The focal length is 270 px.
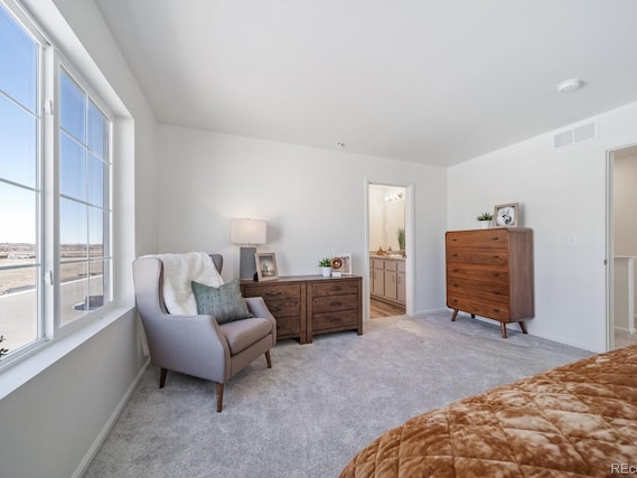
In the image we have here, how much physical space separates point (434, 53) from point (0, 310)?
2623 mm

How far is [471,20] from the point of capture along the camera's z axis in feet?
5.08

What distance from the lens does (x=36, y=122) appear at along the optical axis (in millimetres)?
1272

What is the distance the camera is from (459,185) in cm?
427

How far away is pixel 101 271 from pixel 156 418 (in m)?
1.04

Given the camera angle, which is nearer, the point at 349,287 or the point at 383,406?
the point at 383,406

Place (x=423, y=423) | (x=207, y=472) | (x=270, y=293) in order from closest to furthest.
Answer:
(x=423, y=423), (x=207, y=472), (x=270, y=293)

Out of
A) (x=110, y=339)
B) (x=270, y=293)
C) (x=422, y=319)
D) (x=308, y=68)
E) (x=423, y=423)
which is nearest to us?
(x=423, y=423)

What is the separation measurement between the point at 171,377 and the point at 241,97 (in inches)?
96.7

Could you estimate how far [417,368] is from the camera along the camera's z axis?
239cm

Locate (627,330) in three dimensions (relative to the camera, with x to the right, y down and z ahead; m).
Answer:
(3.76, 1.12, 3.20)

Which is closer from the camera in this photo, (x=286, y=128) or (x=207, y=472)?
(x=207, y=472)

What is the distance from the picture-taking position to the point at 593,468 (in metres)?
0.44

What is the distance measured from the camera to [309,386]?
212 centimetres

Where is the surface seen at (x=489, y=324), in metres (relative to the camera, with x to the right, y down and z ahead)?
(2.38, 1.18, 3.69)

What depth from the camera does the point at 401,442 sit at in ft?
1.95

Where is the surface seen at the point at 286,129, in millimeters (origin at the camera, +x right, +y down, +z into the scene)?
(-363, -1246, 3082)

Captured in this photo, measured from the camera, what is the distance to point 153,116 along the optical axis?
9.19 ft

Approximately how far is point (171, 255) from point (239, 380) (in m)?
1.16

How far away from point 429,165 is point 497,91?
2.11 meters

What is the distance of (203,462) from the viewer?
139 centimetres

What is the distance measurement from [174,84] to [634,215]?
601 centimetres

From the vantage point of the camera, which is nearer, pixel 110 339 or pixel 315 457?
pixel 315 457
